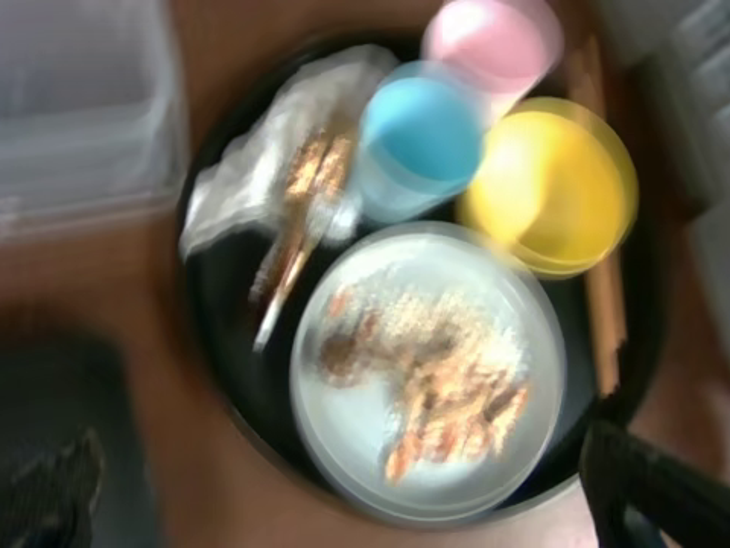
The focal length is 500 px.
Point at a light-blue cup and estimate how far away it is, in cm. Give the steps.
Pixel: (422, 131)
Endpoints: (405, 219), (435, 65)
Apparent size = √((435 − 405)² + (219 − 65)²) = 157 px
True size ≈ 9.7 cm
Distance = focal length × true size / apparent size = 500 × 9.7 / 157 = 30.9 cm
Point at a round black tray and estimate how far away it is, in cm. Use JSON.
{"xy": [221, 267], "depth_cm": 33.1}
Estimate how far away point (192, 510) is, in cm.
30.0
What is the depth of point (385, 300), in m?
0.346
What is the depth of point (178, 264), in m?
0.315
